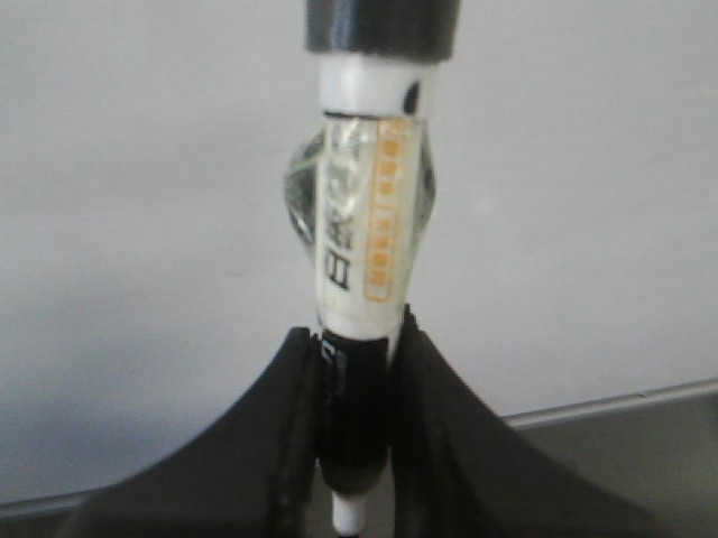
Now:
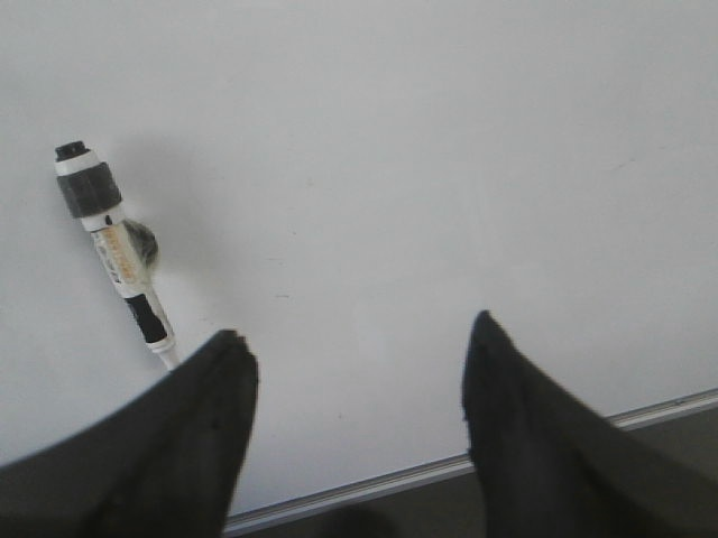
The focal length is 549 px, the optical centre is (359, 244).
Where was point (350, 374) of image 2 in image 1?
hidden
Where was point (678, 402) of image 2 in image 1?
[645, 396]
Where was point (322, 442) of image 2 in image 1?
hidden
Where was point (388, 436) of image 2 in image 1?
hidden
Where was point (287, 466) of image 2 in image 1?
hidden
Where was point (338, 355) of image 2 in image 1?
hidden
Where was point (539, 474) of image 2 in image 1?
on the gripper
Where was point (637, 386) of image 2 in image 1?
[613, 380]
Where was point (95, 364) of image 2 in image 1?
[5, 321]
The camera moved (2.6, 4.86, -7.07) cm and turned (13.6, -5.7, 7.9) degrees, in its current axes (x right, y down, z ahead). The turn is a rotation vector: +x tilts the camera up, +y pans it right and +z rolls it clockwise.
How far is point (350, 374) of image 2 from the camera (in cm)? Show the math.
Match in image 1: hidden, so can't triangulate
Depth: about 36.3 cm
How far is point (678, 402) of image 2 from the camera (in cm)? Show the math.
Match in image 1: (645, 396)
Lens distortion: small
Corrected for the turn = (645, 396) rotated by (-13.6, 5.7, -7.9) degrees = (783, 511)
Parallax in y = 511 - 402 = 109 px
Pixels from centre = 511 - 244 = 267 px
Depth = (focal length * move down - pixels from centre * move ahead) / parallax = (549 * 4.86 - 267 * (-7.07)) / 109 = (2668.14 - (-1887.69)) / 109 = 4555.83 / 109 = 41.8 cm
